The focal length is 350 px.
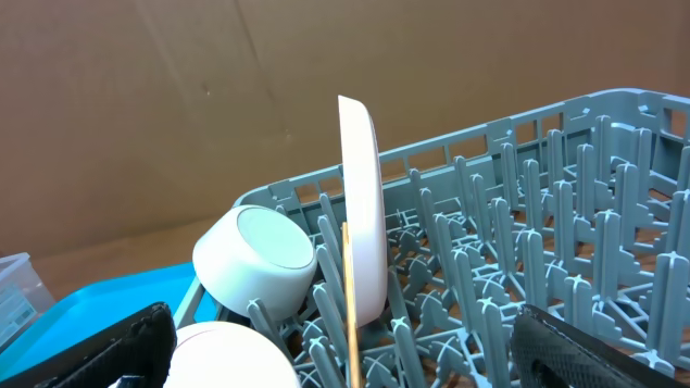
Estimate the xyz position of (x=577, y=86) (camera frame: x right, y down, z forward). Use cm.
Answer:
(35.3, -16.4, 53.4)

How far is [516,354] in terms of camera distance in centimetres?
9.3

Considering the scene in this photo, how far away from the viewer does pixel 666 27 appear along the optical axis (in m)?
0.490

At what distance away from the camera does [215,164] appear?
648 millimetres

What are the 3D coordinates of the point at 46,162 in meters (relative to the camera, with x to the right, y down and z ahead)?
(-0.586, -0.062, 0.678)

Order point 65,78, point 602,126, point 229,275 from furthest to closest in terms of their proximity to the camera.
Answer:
point 65,78 > point 602,126 > point 229,275

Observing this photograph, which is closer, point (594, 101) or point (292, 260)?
point (292, 260)

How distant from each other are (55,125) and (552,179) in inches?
32.16

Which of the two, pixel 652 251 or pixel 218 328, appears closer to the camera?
pixel 218 328

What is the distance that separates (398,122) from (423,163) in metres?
0.120

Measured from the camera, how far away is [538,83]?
1.761 ft

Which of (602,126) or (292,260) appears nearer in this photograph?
(292,260)

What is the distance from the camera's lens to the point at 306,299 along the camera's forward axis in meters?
0.366

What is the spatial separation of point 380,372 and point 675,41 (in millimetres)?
603

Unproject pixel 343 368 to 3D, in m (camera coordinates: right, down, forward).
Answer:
(-0.001, 0.142, 0.286)

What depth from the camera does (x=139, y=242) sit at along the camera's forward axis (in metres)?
0.703

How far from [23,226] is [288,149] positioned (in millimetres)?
643

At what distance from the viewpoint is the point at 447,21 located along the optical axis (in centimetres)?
50.7

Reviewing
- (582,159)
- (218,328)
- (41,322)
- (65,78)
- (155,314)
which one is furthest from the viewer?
(65,78)

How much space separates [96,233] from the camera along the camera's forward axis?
0.753m

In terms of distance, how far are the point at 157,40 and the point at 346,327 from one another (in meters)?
0.530

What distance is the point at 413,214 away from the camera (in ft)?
1.540

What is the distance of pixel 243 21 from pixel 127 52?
207mm
